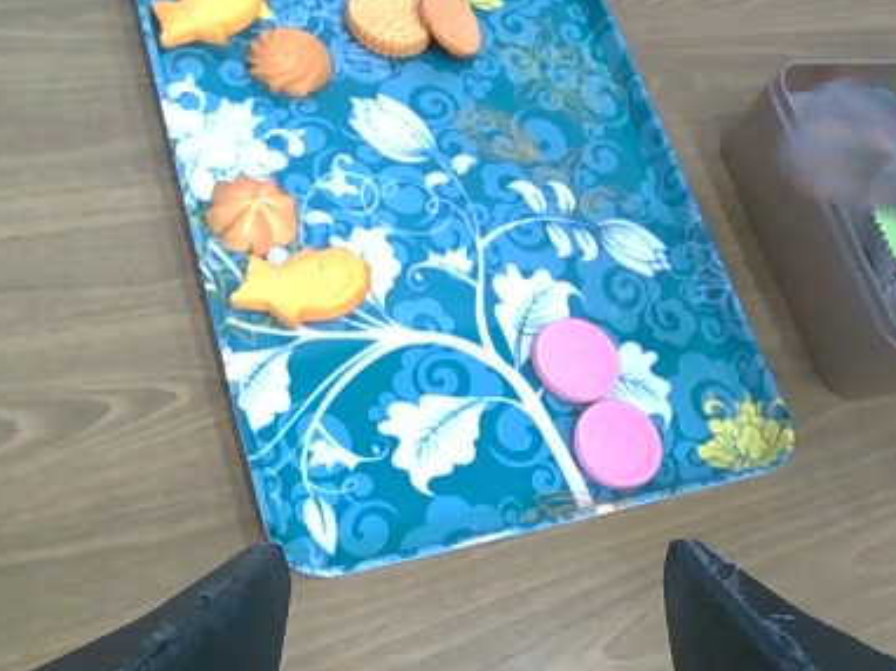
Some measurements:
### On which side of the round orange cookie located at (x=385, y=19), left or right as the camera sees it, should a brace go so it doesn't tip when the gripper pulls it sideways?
right

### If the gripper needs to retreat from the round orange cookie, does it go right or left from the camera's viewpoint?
right

